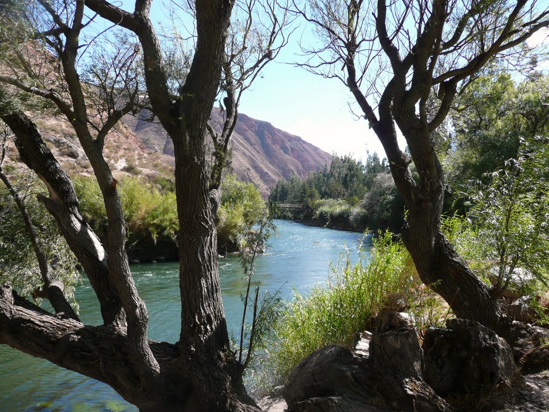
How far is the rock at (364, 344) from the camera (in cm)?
370.5
